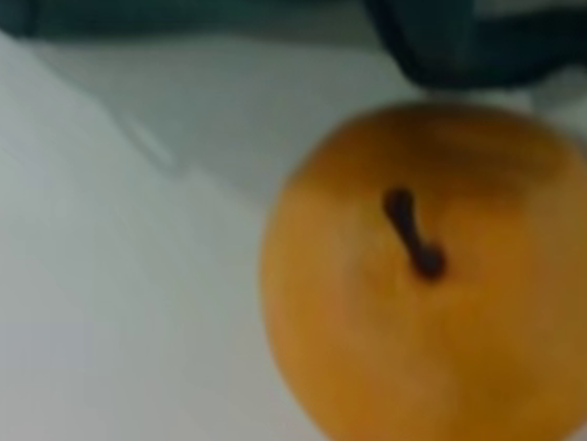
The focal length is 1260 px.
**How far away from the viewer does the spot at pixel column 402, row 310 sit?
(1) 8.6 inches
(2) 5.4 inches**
1

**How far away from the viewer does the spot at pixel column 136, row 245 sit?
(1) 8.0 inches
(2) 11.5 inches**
2

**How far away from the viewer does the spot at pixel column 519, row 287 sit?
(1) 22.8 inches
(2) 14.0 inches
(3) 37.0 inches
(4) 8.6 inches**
4

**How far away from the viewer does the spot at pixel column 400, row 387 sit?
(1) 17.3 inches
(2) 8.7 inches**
2

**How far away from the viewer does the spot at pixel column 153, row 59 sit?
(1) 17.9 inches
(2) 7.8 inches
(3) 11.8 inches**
3

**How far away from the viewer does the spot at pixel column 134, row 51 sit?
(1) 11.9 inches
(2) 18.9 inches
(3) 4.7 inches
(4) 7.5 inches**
1

